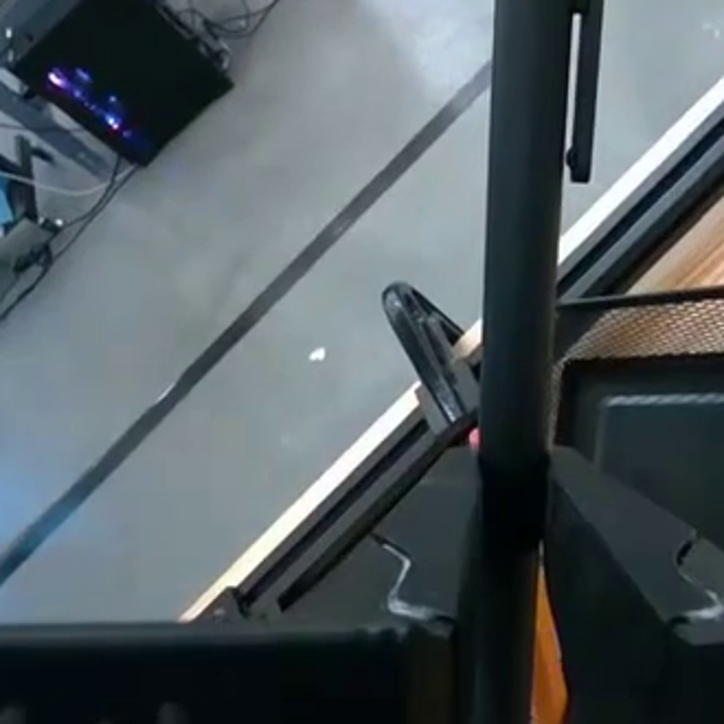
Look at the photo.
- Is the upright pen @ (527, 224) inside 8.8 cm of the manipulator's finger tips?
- yes
